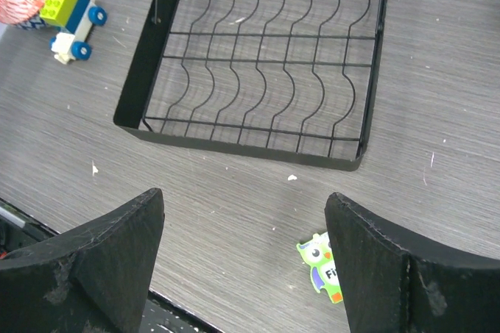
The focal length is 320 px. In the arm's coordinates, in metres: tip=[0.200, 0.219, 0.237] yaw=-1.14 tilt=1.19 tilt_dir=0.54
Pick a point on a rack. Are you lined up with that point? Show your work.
Rack: pixel (250, 84)
Where the gripper would land if lowered straight down: (299, 233)
Error right in the picture ≈ -0.051 m
Error up in the picture ≈ 0.184 m
Picture right, in the arm's axes = (cos(yaw), sin(yaw)) = (cos(-1.14), sin(-1.14)) = (0.418, -0.909)
Picture up, in the arm's axes = (-sin(yaw), cos(yaw)) = (0.909, 0.418)
Move = error right × picture right + error up × picture up = -0.051 × (0.418, -0.909) + 0.184 × (0.909, 0.418) = (0.146, 0.123) m
Target = tip + move = (0.200, 0.219) + (0.146, 0.123) = (0.346, 0.342) m
Distance to move = √(0.146² + 0.123²) = 0.191 m
Lined up (within 0.02 m)? 0.191 ≥ 0.02, so no
